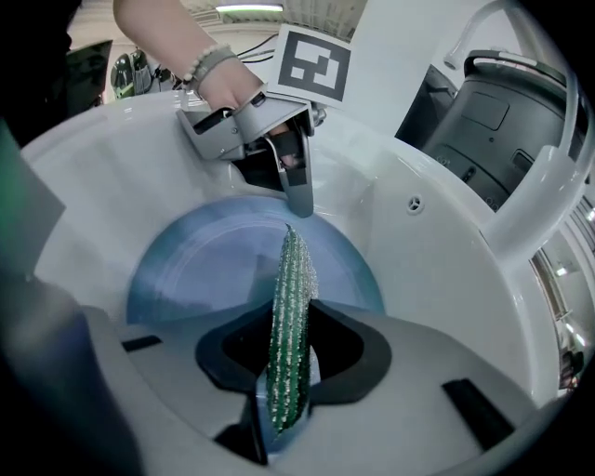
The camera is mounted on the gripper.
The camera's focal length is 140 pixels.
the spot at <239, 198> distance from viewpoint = 16.3 centimetres
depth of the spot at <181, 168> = 12.3 centimetres
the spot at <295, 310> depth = 8.2 centimetres
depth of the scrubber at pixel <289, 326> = 7.5 centimetres
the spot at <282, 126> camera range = 11.0 centimetres
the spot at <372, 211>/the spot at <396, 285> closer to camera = The spot at <396, 285>
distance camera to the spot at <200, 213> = 13.7 centimetres
